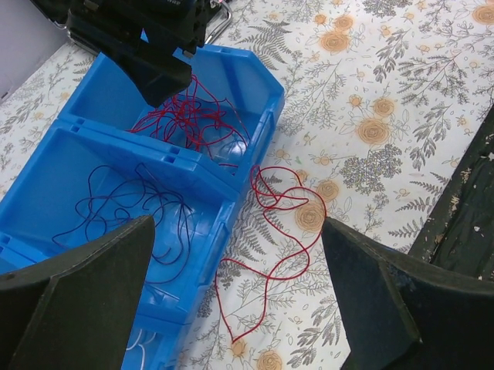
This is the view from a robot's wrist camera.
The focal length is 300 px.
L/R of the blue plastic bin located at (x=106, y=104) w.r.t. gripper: Left.
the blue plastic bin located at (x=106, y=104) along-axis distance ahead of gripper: 27 centimetres.
